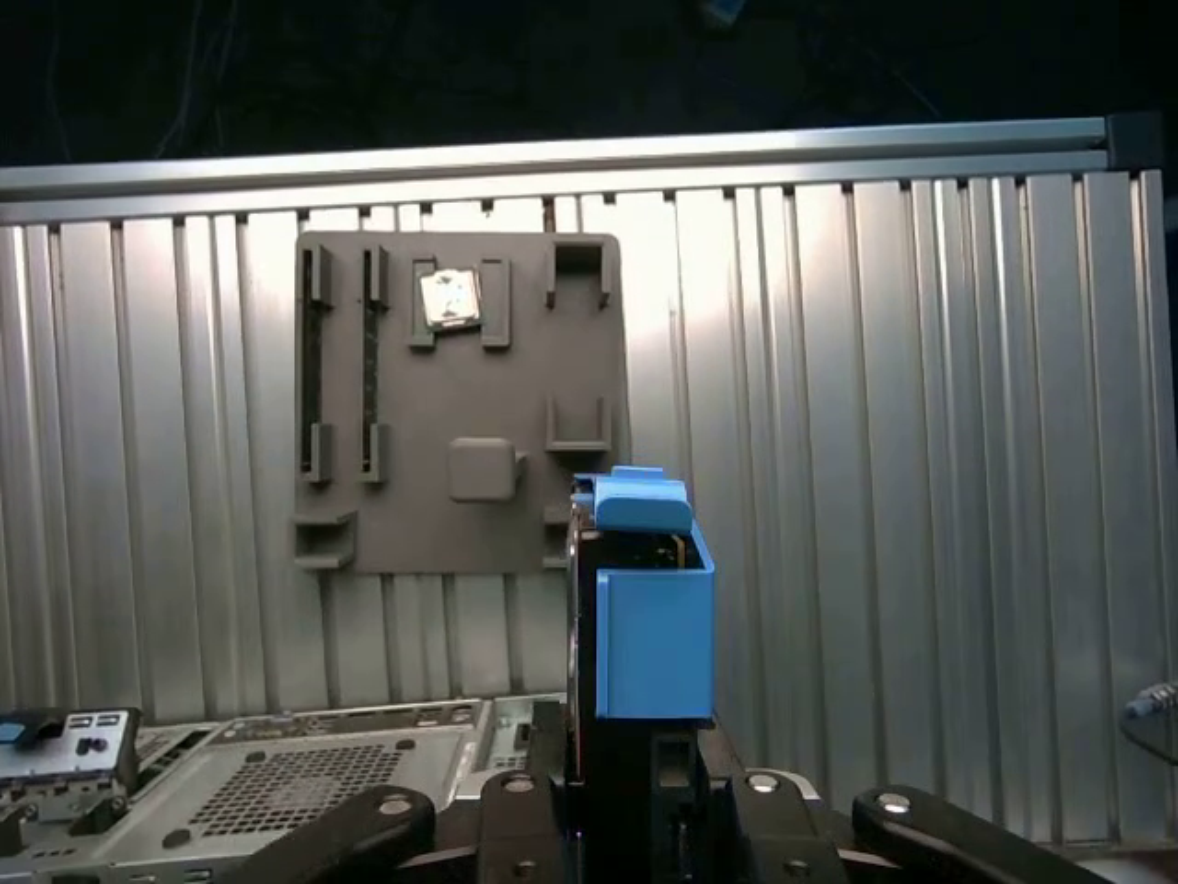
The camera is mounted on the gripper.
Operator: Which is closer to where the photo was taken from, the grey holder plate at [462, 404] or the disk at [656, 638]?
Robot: The disk.
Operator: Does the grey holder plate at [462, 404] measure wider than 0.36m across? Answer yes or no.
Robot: No.
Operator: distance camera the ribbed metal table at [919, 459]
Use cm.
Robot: 48.6cm.
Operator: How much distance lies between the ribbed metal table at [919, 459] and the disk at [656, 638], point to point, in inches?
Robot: 16.6in.
